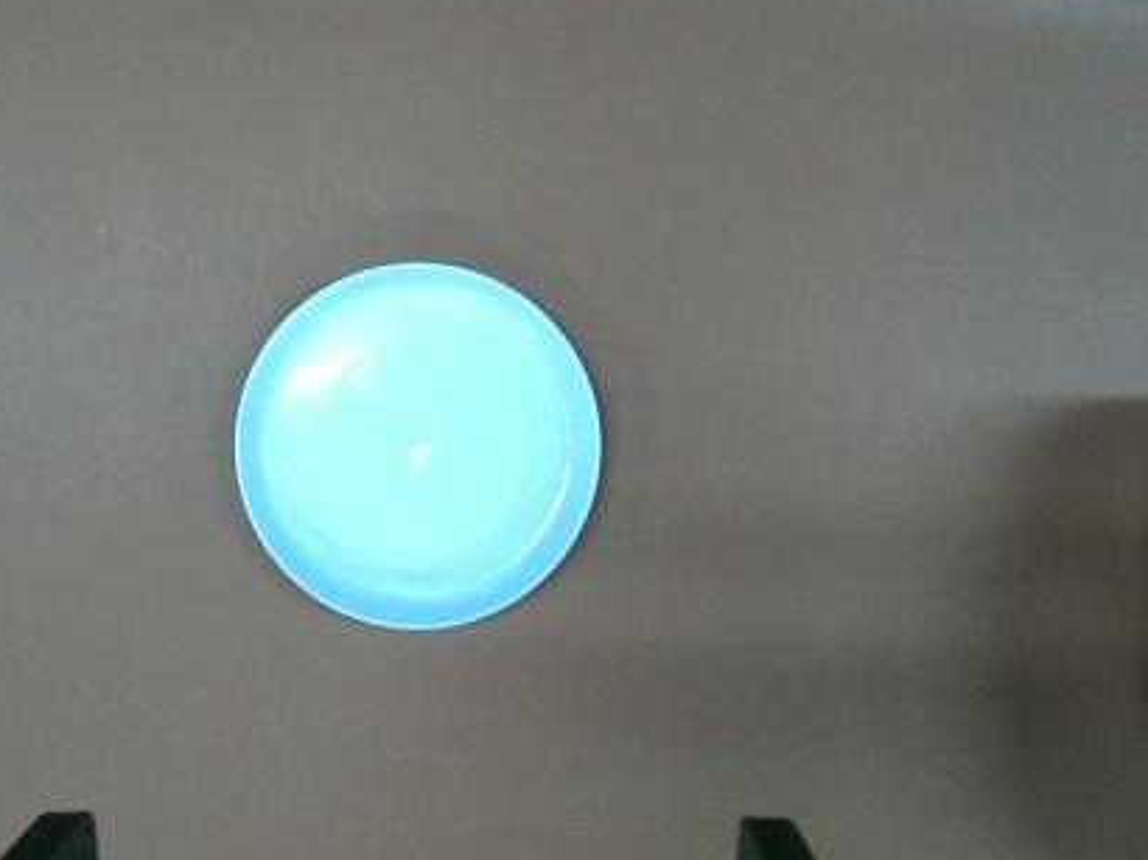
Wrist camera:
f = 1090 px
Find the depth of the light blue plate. Estimated at 564 mm.
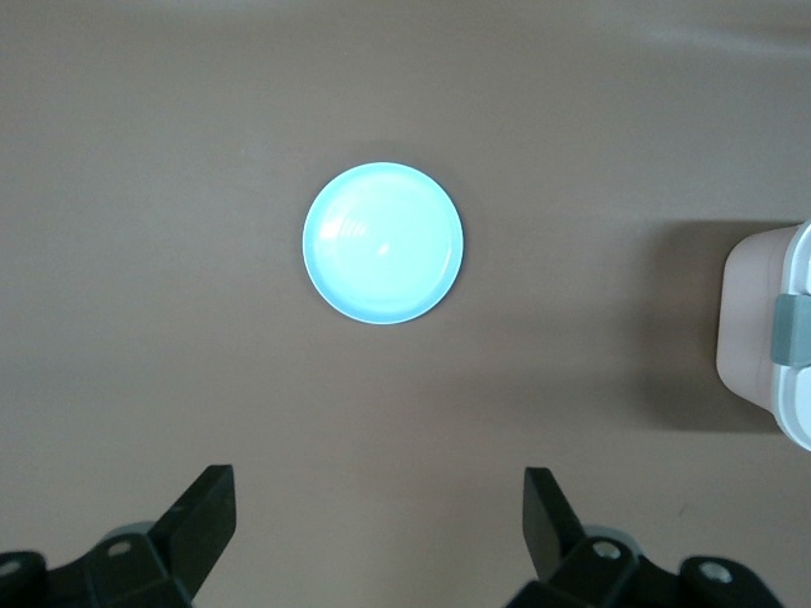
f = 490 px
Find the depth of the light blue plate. Estimated at 580 mm.
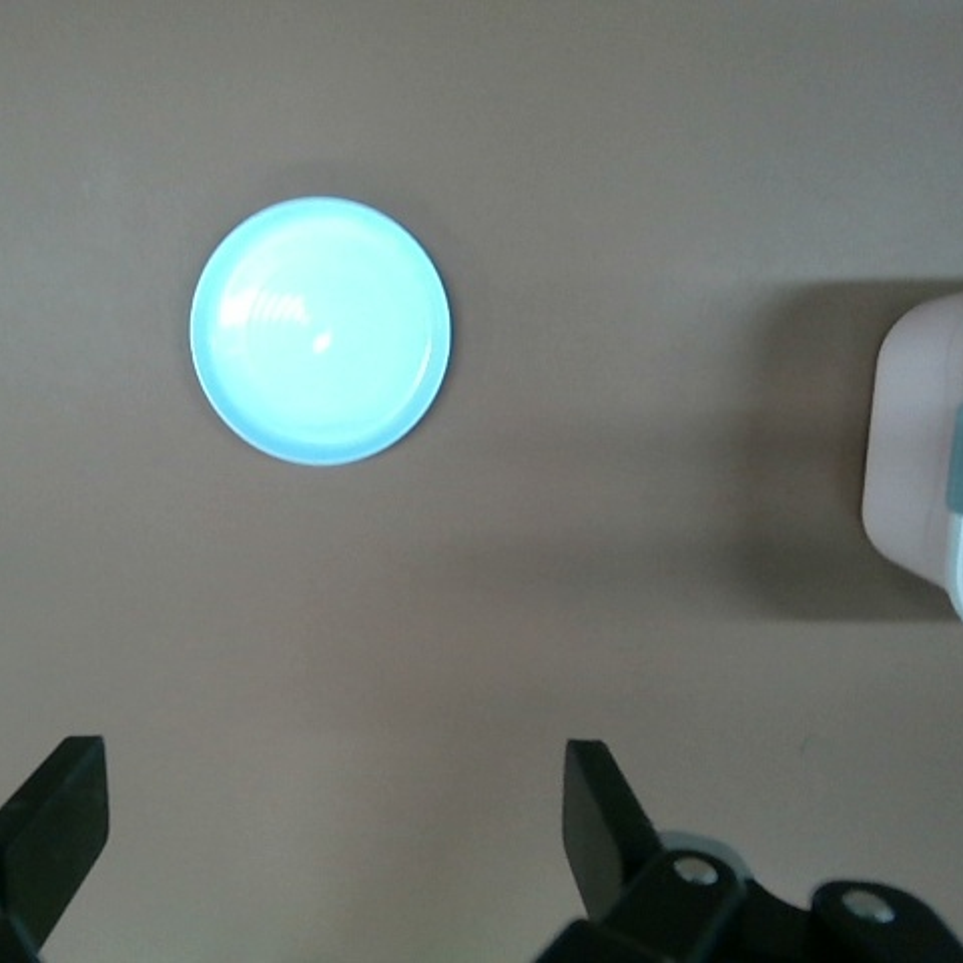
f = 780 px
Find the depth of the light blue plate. Estimated at 561 mm.
